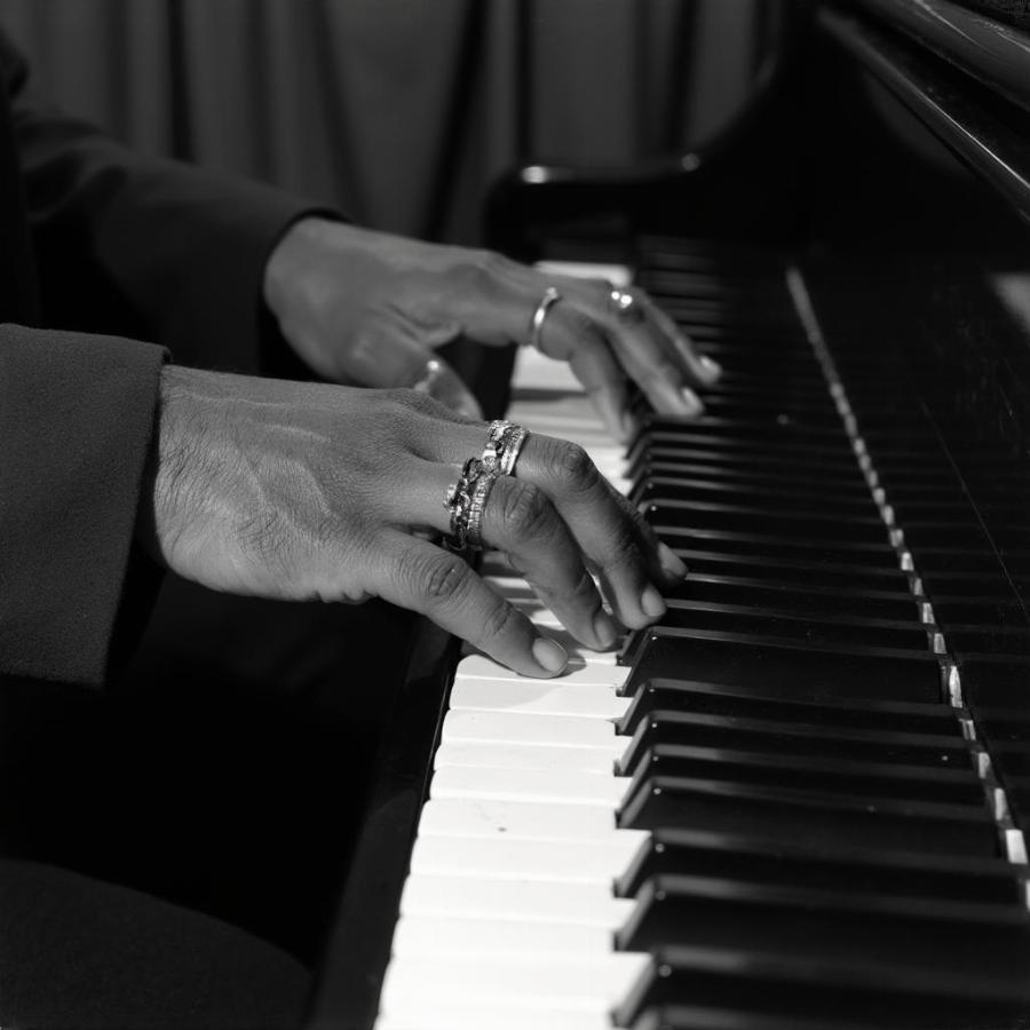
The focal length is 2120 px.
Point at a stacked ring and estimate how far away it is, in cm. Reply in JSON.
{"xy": [468, 505], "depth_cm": 50.9}
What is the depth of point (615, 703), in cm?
50.9
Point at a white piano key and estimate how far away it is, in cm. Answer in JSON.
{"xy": [516, 982], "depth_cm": 41.9}
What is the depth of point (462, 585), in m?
0.50
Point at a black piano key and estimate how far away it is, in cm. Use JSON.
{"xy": [825, 866], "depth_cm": 44.2}
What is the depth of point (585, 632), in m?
0.53
